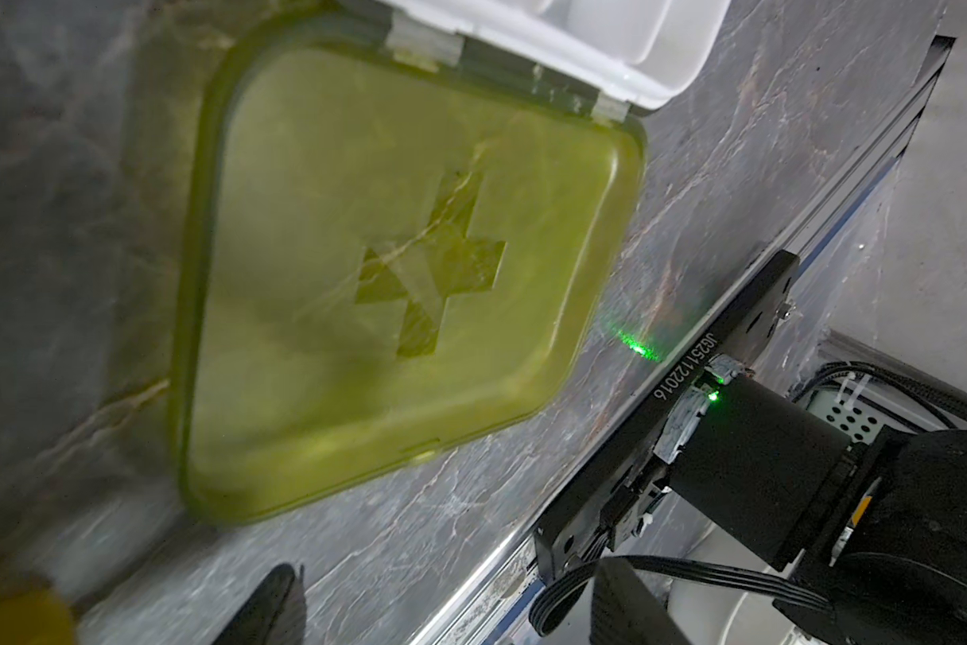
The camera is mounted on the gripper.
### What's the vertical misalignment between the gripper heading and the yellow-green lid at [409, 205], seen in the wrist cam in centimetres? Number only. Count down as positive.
-6.0

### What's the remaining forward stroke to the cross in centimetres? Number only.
3.1

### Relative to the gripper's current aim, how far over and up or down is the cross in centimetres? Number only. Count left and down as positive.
0.2, -4.7

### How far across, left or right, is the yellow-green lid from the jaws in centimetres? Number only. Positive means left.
0.6

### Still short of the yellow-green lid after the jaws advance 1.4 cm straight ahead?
Yes.

